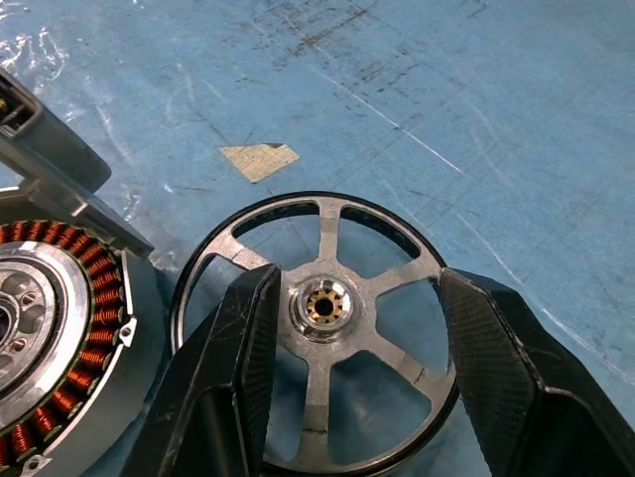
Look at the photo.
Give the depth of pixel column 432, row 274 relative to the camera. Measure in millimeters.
125 millimetres

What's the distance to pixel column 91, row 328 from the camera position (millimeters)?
113 millimetres

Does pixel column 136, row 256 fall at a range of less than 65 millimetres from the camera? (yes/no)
No

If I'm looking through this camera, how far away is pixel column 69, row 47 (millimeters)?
228 millimetres

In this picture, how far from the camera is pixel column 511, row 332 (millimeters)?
70 millimetres

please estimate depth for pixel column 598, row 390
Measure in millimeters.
61 millimetres

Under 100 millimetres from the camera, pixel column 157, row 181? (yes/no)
No

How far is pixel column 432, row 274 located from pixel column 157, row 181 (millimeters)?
123 millimetres

